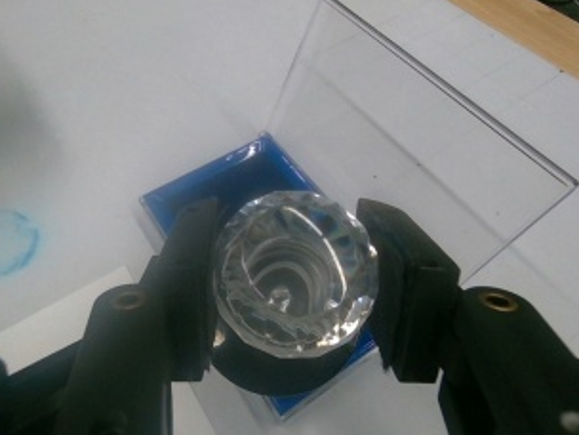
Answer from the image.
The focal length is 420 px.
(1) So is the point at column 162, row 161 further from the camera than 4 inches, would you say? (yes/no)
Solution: yes
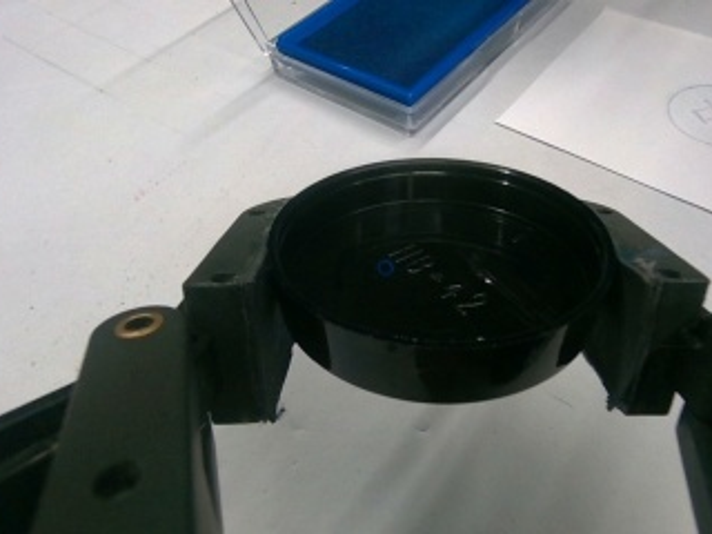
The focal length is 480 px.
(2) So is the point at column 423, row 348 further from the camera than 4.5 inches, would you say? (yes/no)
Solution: no
